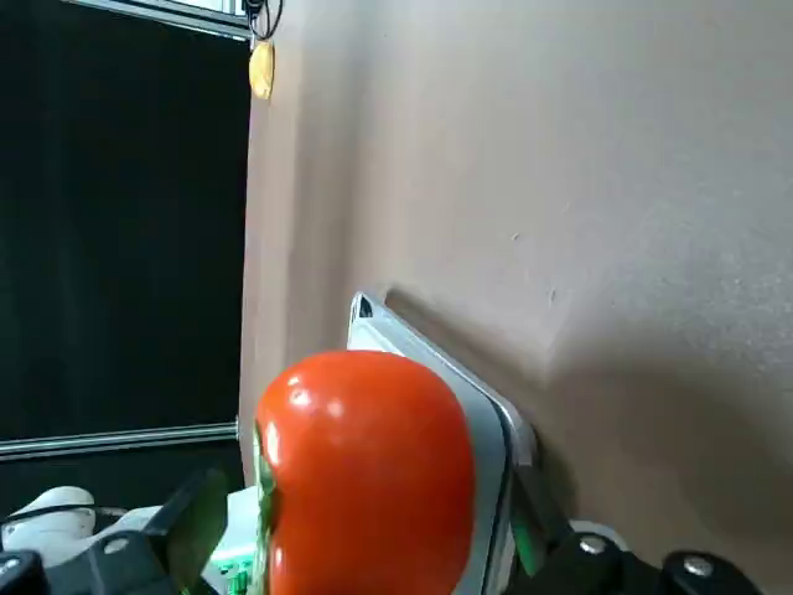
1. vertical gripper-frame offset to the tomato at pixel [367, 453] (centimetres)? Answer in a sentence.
That's 1.7 cm up, gripper frame.
